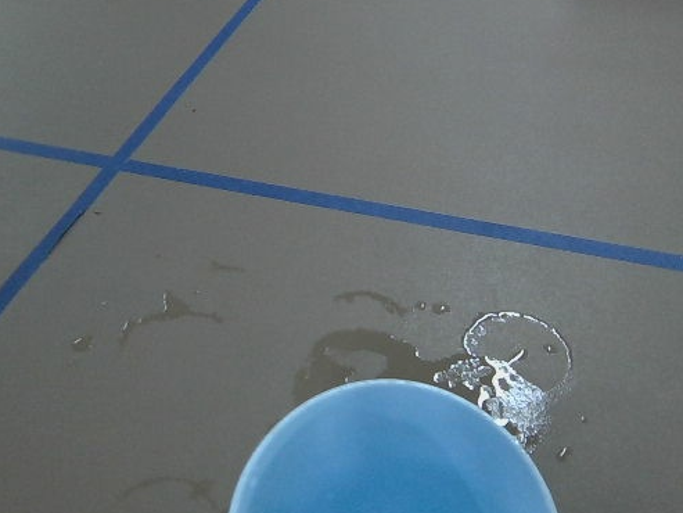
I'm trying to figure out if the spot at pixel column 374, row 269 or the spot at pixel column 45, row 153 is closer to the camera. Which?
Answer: The spot at pixel column 374, row 269.
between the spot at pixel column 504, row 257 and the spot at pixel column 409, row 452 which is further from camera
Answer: The spot at pixel column 504, row 257.
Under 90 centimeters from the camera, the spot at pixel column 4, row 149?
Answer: Yes.
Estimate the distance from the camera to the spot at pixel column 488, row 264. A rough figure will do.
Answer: ~32 centimeters.
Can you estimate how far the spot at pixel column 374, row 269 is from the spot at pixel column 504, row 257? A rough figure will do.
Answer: ~7 centimeters.
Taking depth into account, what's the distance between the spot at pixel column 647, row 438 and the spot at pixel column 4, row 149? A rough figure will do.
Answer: ~39 centimeters.
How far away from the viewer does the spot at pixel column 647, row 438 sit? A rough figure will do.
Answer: ~25 centimeters.
